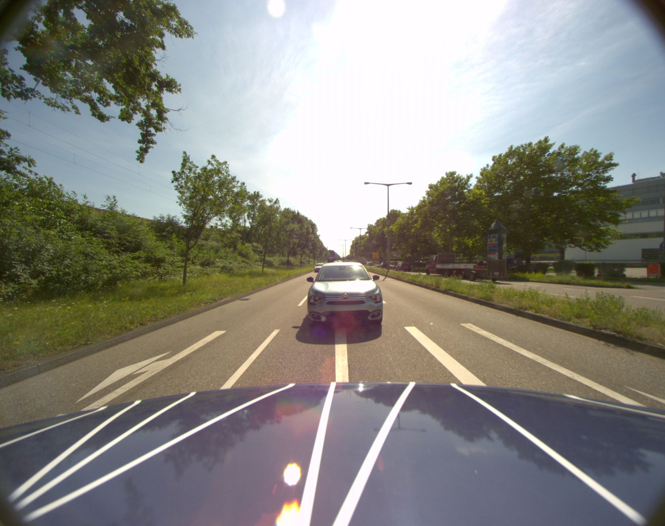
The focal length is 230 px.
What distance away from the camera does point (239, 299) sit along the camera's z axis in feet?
34.7

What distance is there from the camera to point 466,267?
19.4m

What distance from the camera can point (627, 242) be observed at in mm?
59872

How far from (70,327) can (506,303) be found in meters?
11.7

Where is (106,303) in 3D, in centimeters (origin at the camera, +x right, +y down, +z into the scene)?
(-861, 144, 885)

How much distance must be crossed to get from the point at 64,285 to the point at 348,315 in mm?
12011

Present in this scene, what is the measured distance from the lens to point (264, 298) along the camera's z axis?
1155 cm

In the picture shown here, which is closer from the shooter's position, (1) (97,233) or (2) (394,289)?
(2) (394,289)

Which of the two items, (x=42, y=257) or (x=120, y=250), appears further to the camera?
(x=120, y=250)

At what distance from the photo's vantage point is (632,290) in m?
13.5

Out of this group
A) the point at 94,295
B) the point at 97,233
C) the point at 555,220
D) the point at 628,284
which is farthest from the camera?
the point at 555,220

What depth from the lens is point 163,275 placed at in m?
14.5

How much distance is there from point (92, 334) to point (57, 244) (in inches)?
374

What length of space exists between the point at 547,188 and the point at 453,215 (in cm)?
918

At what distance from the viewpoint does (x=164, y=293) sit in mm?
11434

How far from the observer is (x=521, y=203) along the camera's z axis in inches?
1102

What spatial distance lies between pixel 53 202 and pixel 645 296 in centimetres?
3037

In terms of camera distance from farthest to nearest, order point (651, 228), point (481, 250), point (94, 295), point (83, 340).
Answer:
1. point (651, 228)
2. point (481, 250)
3. point (94, 295)
4. point (83, 340)

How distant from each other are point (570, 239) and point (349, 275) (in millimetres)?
29201

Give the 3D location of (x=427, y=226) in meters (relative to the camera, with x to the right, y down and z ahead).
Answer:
(12.17, -5.13, 30.43)

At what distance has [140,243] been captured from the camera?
51.1 feet

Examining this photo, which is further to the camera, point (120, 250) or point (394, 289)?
point (120, 250)

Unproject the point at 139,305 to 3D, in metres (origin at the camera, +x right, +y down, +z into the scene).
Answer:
(-6.72, 1.38, 8.07)
